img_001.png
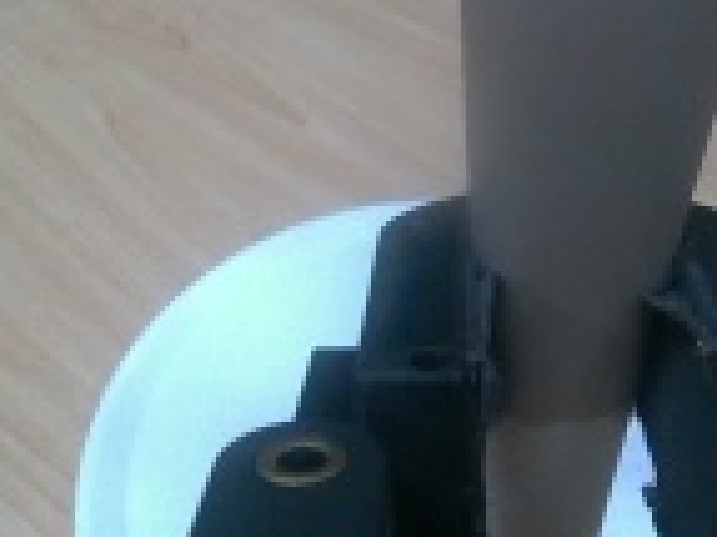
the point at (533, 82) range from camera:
2.9 inches.
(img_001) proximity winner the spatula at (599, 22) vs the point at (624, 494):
The spatula at (599, 22).
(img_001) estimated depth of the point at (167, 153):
16.3 inches.
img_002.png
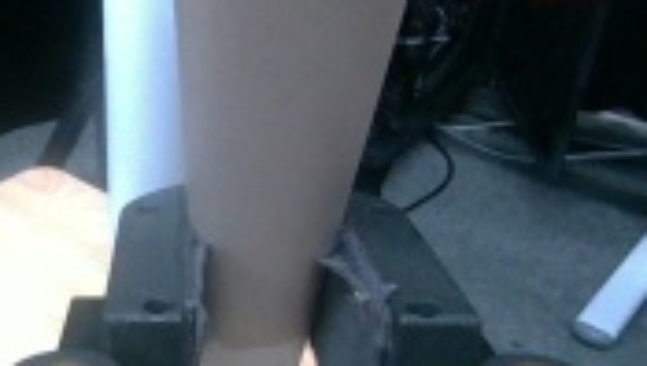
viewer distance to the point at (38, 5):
63.1 inches.
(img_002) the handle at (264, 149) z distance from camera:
3.1 inches.
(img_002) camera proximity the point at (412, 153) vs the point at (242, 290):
The point at (242, 290).
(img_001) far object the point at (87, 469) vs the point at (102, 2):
The point at (102, 2).
